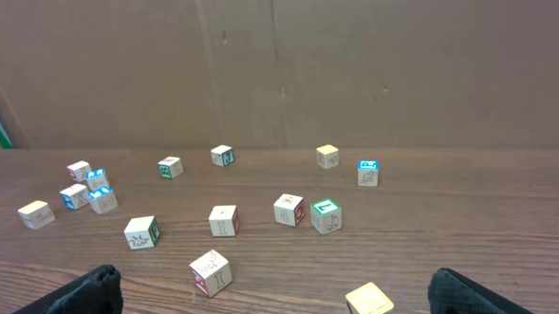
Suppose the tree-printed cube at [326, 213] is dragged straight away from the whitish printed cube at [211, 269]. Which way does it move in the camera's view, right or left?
Right.
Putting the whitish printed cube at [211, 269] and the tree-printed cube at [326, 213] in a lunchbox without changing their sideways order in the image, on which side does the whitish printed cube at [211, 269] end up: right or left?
Left.
